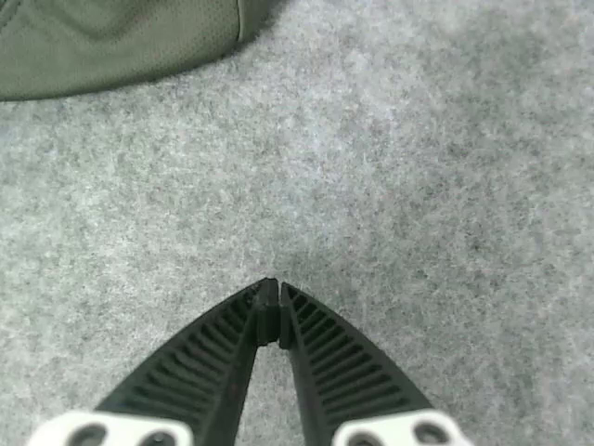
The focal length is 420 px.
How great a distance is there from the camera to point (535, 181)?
0.138m

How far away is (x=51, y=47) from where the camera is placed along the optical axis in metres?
0.131

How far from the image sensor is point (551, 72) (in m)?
0.142

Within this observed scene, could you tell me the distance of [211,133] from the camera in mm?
145

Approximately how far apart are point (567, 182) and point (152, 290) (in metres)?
0.141

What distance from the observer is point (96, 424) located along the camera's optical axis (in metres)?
0.068

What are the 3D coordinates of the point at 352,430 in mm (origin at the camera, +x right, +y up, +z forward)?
(8, -34, 70)

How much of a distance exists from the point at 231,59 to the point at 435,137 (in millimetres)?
75

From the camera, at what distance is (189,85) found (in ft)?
0.481

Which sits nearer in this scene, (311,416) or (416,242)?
(311,416)

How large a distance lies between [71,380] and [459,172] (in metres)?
0.145

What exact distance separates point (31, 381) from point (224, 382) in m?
0.093

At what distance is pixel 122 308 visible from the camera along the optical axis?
0.139 m

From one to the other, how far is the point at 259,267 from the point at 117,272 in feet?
0.156

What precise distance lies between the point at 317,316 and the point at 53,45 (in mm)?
117

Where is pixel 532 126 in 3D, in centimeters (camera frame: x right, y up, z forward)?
(7.6, 3.2, 14.0)

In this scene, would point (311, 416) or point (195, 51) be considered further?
point (195, 51)

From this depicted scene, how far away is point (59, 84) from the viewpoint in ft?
0.447

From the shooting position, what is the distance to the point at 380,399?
82 mm

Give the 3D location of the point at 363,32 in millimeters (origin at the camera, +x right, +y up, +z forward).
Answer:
(20, 67, 146)
